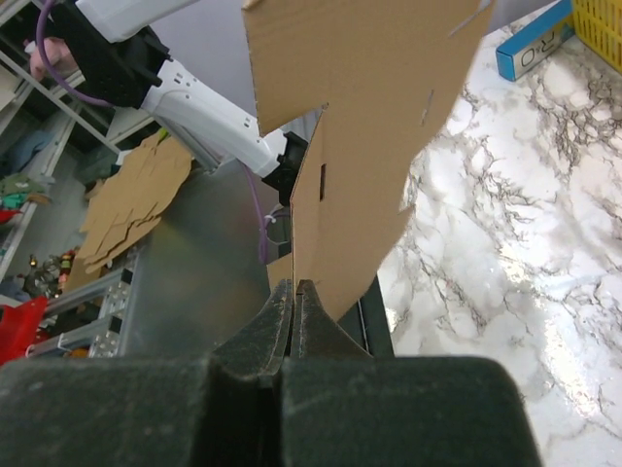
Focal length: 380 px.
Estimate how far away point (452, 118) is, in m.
0.647
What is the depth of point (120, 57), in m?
0.427
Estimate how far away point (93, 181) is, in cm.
268.1
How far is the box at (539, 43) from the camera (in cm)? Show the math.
Actual size: about 6.0 cm
Edges: (526, 25), (548, 55)
Size in pixels = sqrt((548 - 526)^2 + (55 - 25)^2) = 37 px
Distance from the camera = focal length * actual size / size in pixels = 380 * 6.0 / 37 = 61.6 cm
